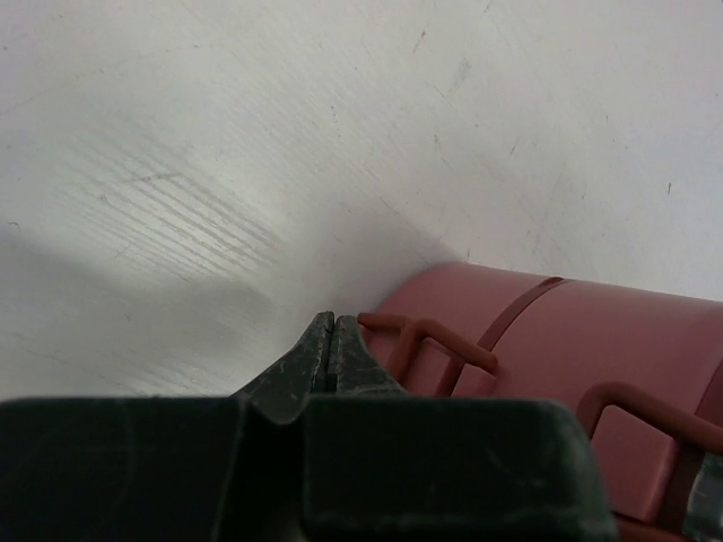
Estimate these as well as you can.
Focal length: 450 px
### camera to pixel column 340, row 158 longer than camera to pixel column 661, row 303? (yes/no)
Yes.

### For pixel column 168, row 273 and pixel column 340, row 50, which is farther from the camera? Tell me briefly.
Pixel column 340, row 50, by depth.

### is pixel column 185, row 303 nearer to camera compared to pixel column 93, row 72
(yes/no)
No.

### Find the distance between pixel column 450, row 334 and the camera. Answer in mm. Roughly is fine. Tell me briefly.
147mm from the camera.

